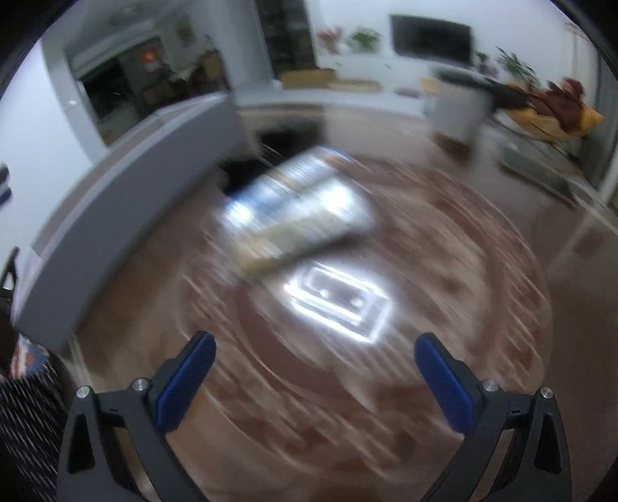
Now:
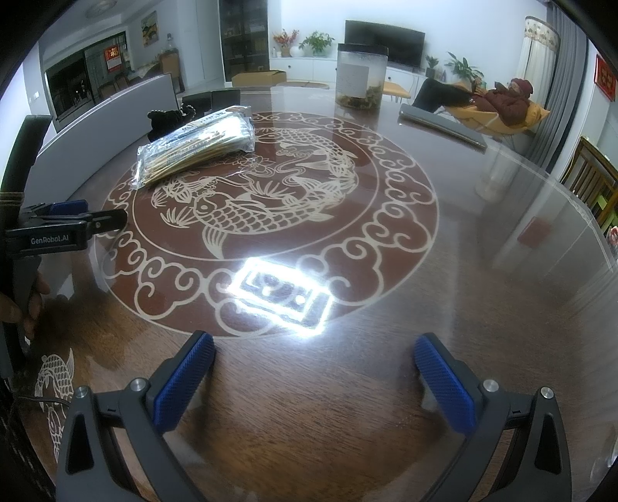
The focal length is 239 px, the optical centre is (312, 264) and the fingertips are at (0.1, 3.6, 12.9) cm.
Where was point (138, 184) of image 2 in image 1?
[232, 277]
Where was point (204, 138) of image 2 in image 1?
[314, 220]
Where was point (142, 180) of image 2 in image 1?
[239, 273]
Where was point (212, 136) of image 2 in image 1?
[325, 219]
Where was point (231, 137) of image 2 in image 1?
[351, 223]
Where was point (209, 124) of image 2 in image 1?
[309, 188]
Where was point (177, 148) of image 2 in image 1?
[281, 230]
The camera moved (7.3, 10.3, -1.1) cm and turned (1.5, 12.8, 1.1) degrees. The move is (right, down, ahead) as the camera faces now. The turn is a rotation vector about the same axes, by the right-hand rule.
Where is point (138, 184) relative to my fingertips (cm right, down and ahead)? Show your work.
Same point in image 1: (232, 277)
Lens distortion: too large to triangulate
Depth by eye ≈ 19.7 cm
Right of the camera ≈ -18.9 cm
Down from the camera ≈ -8.7 cm
From the fingertips = (right, down, depth) − fingertips = (-18.9, -8.7, 19.7) − (0.1, 3.6, 12.9) = (-19.0, -12.3, 6.8) cm
Is that point where the fingertips would close? no
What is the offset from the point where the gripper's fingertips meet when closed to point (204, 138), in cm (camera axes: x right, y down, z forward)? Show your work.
Same point in image 1: (314, 220)
Lens distortion: too large to triangulate
Depth by eye ≈ 21.1 cm
Right of the camera ≈ -11.6 cm
Down from the camera ≈ -13.6 cm
From the fingertips = (right, down, depth) − fingertips = (-11.6, -13.6, 21.1) − (0.1, 3.6, 12.9) = (-11.7, -17.2, 8.2) cm
Is that point where the fingertips would close? no
